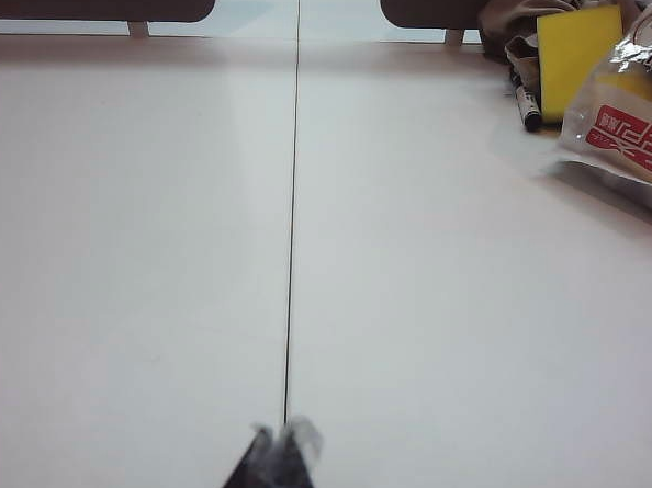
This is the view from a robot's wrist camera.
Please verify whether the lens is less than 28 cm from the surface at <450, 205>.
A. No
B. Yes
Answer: A. No
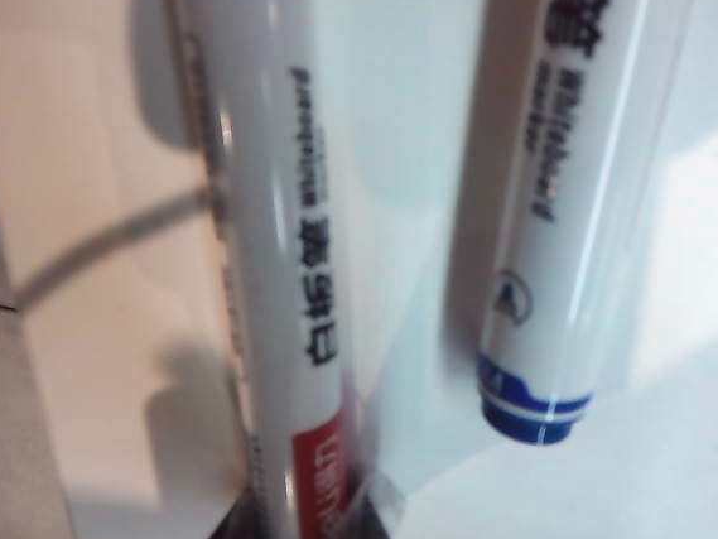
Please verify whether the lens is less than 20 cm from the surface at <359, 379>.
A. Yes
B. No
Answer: A. Yes
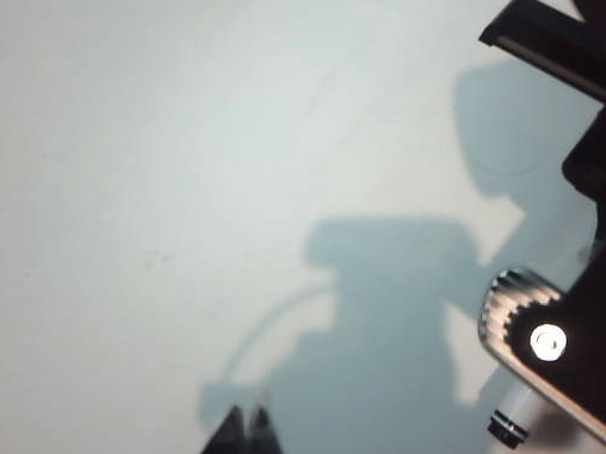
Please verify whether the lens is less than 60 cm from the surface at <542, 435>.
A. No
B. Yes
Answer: B. Yes
